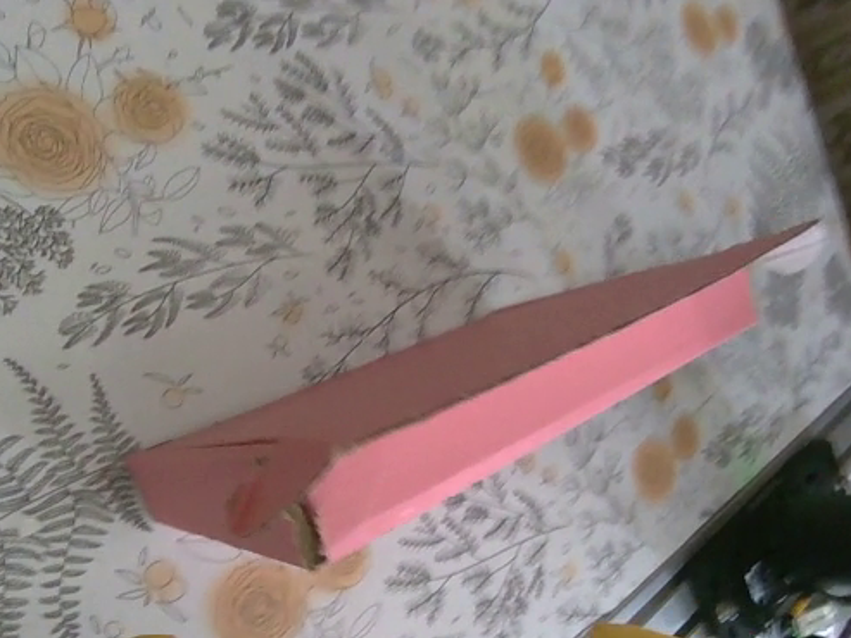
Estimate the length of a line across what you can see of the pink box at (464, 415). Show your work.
True size ~ 21.1 cm
Endpoints: (179, 529), (752, 302)
Size in pixels = sqrt((752 - 179)**2 + (529 - 302)**2) = 616 px
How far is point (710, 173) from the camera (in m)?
0.476
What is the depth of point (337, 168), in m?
0.310
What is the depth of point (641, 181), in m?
0.431
